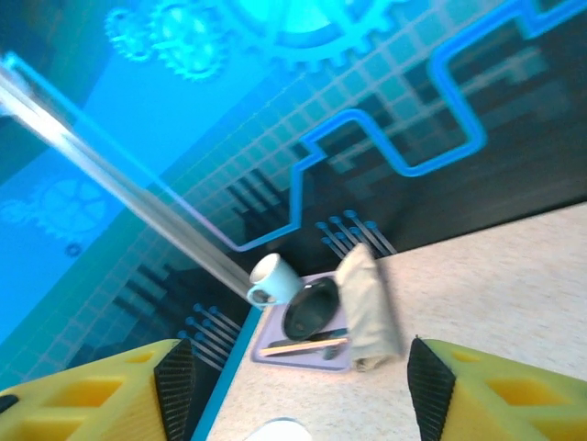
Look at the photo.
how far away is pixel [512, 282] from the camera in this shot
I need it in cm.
48.7 centimetres
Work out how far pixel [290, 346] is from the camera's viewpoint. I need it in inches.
28.1 inches
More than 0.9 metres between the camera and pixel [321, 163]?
no
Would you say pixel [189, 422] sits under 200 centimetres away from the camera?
yes
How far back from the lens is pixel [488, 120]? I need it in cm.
46.6 centimetres
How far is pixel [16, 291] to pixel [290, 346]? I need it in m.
0.518 metres
